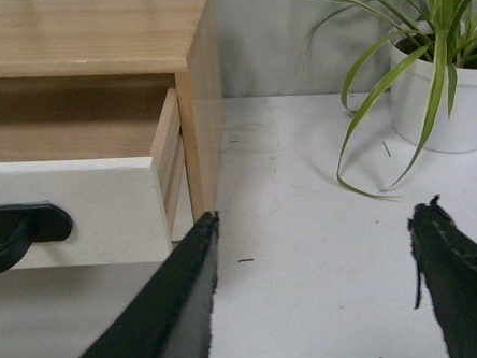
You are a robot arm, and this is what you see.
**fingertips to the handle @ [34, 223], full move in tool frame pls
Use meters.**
left by 0.137 m, down by 0.103 m, forward by 0.105 m

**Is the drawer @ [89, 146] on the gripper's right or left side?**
left

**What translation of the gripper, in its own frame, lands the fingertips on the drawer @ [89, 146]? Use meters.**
left by 0.156 m, down by 0.135 m, forward by 0.231 m

